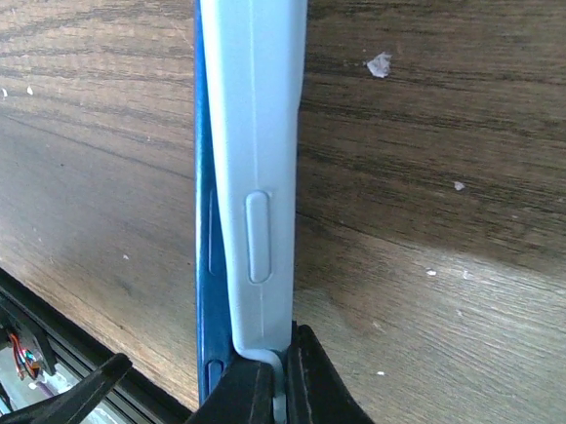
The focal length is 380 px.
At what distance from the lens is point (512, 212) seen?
0.293ft

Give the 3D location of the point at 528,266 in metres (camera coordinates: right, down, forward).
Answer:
(0.059, 0.013, 0.092)

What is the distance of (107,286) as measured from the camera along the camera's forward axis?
0.803ft

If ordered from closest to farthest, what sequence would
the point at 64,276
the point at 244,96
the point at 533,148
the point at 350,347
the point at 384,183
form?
1. the point at 244,96
2. the point at 533,148
3. the point at 384,183
4. the point at 350,347
5. the point at 64,276

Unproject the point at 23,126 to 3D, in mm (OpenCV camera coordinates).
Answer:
(-154, -51, 220)

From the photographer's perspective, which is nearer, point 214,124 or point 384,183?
point 214,124

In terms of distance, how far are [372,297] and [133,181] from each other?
0.12 m

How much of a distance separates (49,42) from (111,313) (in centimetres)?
17.5

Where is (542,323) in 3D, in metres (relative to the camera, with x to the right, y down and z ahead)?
(0.065, 0.028, 0.096)

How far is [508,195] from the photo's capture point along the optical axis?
0.09m

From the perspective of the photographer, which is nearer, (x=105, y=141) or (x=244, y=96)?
(x=244, y=96)

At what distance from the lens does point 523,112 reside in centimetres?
8.0

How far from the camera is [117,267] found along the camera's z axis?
0.738 feet

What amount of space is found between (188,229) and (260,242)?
0.11 metres

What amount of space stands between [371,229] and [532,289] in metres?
0.04

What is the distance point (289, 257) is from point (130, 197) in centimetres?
14.2

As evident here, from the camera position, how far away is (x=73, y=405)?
9.9cm

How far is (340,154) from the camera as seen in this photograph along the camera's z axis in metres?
0.11

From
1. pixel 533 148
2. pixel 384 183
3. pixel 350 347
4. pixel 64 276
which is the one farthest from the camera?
pixel 64 276

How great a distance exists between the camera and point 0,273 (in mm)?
413

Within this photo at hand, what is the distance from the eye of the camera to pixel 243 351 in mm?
73

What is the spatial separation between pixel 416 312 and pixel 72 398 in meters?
0.10
